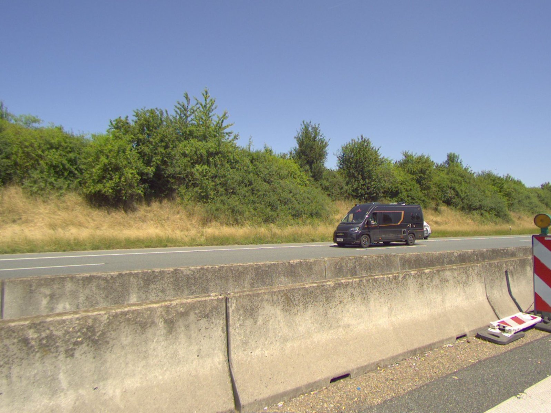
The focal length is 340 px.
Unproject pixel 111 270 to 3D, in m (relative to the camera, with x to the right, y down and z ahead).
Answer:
(-4.62, 1.73, 9.47)

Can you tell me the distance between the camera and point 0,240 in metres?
15.9

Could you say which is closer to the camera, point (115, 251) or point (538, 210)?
point (115, 251)

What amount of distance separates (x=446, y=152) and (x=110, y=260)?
68.3 metres

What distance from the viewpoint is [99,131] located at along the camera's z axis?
24706mm

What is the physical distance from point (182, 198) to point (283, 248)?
1273cm

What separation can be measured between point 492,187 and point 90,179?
57251 millimetres

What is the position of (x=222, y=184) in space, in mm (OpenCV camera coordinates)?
(-4254, -1681, 27191)

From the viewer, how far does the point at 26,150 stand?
2252cm

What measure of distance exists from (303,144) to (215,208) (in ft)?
52.0

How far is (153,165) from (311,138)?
17345mm

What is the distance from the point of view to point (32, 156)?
2291 cm

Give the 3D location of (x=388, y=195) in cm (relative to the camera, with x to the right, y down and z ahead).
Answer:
(1413, -134, 4235)

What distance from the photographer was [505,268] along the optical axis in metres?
5.31

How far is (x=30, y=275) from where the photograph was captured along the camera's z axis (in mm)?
8656

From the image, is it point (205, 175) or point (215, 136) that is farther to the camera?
point (215, 136)

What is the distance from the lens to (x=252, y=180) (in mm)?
29085

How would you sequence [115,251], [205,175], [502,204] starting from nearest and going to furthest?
[115,251] → [205,175] → [502,204]

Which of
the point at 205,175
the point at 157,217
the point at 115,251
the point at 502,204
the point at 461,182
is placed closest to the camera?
the point at 115,251

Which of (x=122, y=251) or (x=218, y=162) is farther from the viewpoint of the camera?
(x=218, y=162)

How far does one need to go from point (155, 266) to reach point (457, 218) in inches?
1702

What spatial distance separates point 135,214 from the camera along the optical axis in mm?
23635

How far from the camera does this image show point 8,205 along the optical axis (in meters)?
20.1
